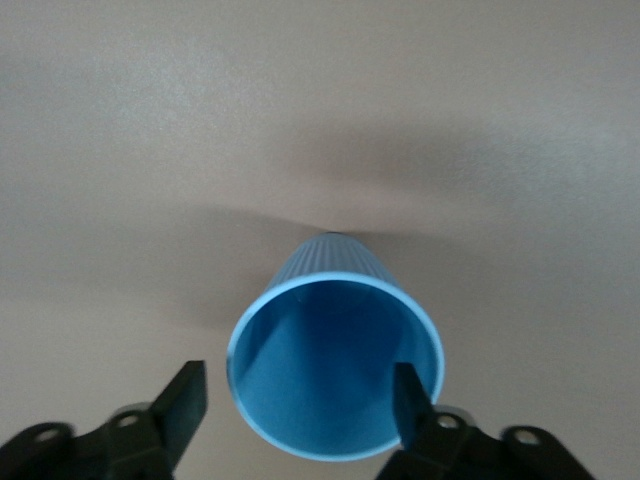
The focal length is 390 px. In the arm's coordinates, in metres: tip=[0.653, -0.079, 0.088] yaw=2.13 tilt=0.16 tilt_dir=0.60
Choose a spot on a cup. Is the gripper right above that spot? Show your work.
Cup: at (335, 365)
Going straight down, the gripper lands at: (302, 344)
Offset right in the image ≈ 0.017 m
Offset up in the image ≈ -0.009 m
Image right, in the arm's axes = (cos(yaw), sin(yaw)) = (cos(2.13), sin(2.13)) = (-0.531, 0.848)
Image up, in the arm's axes = (-sin(yaw), cos(yaw)) = (-0.848, -0.531)
Move = offset right × image right + offset up × image up = 0.017 × (-0.531, 0.848) + (-0.009) × (-0.848, -0.531) = (-0.001, 0.019) m
Goal = tip + move = (0.653, -0.079) + (-0.001, 0.019) = (0.652, -0.060) m
Distance to move = √((-0.001)² + 0.019²) = 0.019 m
Lined up (within 0.02 m)? 0.019 < 0.02, so yes
